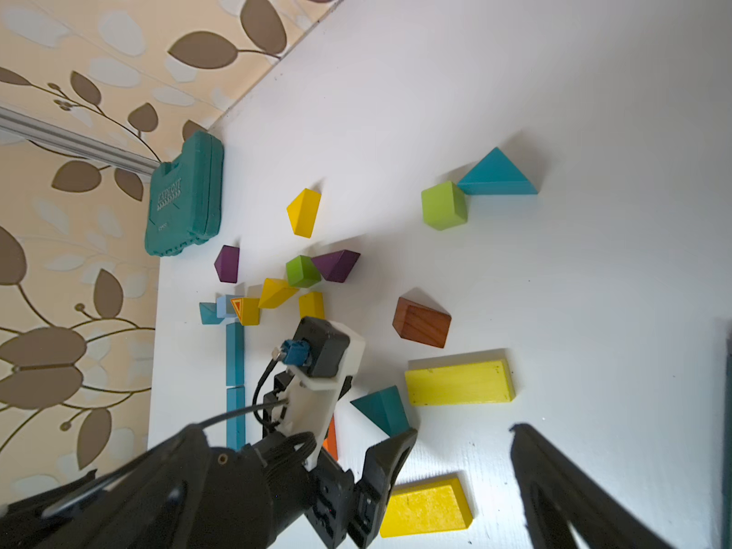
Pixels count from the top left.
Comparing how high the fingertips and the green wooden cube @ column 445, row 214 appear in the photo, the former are lower.
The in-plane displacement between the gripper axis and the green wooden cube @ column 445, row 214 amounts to 0.077 m to the right and 0.009 m up.
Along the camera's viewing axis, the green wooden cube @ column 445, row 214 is 0.265 m out.
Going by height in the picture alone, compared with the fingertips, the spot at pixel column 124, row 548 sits lower.
